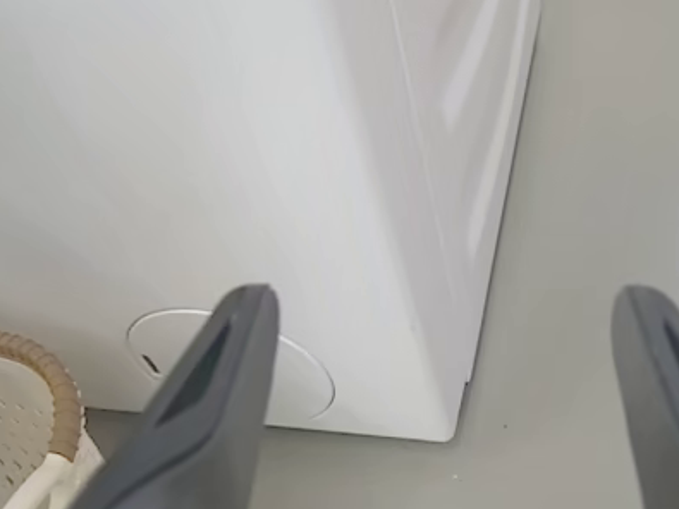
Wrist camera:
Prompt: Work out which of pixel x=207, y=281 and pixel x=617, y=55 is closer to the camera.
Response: I'd say pixel x=207, y=281.

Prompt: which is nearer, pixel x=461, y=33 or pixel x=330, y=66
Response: That's pixel x=330, y=66.

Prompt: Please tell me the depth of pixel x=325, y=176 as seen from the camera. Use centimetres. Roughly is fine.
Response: That's 29cm.

